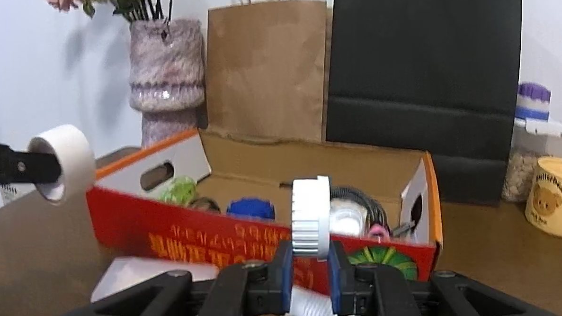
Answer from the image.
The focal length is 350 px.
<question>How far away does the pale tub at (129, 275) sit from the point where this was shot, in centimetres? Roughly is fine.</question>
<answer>About 22 cm from the camera.</answer>
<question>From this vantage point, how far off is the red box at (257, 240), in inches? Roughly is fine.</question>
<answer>Close to 10 in.</answer>
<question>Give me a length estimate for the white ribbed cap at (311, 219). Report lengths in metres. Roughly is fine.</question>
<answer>close to 0.03 m</answer>
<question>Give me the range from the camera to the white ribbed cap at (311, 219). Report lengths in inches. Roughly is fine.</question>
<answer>Estimated at 5 in.</answer>
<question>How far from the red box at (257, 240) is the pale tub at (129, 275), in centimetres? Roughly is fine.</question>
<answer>That's roughly 10 cm.</answer>
